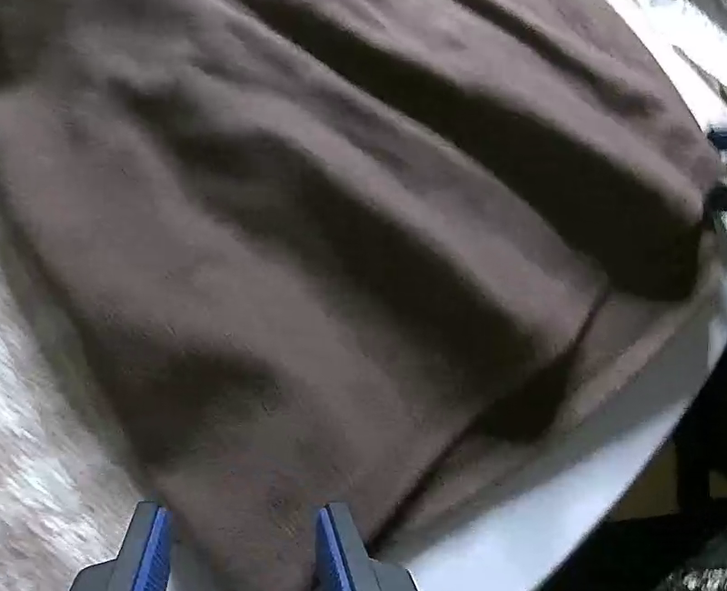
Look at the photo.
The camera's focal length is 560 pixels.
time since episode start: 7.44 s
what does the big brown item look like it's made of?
It looks like soft fabric.

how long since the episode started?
It's been 7.44 s since the episode started.

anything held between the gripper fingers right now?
no, nothing gripped

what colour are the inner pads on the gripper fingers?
blue

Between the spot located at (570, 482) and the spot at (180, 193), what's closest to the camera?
spot at (180, 193)

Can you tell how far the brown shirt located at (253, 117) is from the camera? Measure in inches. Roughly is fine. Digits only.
7

